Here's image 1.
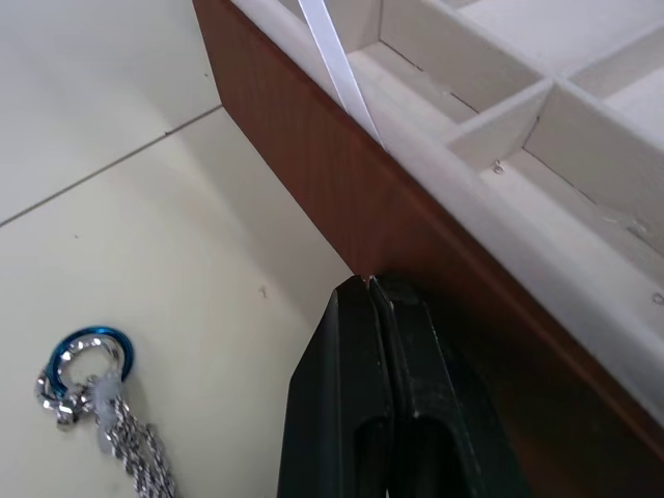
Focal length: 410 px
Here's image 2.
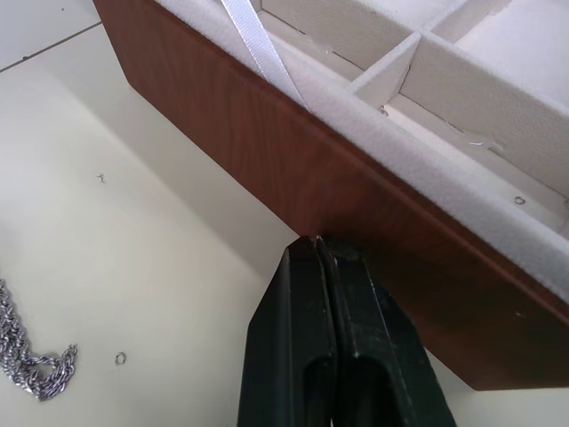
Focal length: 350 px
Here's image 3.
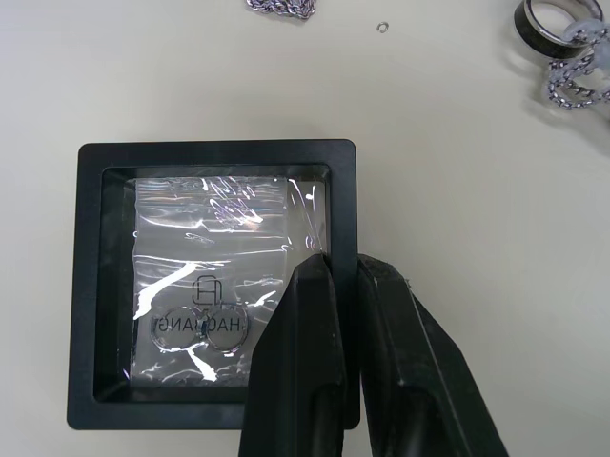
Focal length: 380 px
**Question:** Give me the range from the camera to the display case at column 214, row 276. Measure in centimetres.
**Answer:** 9.6 centimeters

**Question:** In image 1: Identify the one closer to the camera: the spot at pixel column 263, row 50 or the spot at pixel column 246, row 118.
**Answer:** the spot at pixel column 263, row 50

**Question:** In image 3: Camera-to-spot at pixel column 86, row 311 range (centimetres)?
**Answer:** 8.9 centimeters

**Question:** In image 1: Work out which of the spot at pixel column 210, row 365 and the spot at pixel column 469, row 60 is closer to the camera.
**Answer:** the spot at pixel column 210, row 365

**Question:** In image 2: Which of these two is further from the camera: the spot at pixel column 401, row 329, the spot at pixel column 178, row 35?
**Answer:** the spot at pixel column 178, row 35

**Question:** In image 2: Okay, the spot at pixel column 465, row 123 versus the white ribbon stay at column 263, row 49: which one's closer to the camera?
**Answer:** the white ribbon stay at column 263, row 49

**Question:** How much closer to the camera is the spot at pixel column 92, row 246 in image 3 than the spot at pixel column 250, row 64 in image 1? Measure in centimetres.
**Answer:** 2.5 centimeters

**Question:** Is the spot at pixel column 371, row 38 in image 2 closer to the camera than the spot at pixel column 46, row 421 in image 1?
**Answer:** no

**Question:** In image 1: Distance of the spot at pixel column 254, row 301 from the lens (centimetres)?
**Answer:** 12.5 centimeters

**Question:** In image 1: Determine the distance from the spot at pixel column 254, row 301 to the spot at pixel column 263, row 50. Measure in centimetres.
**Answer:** 7.0 centimeters

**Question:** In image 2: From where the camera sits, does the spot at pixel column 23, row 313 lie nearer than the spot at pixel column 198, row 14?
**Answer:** no

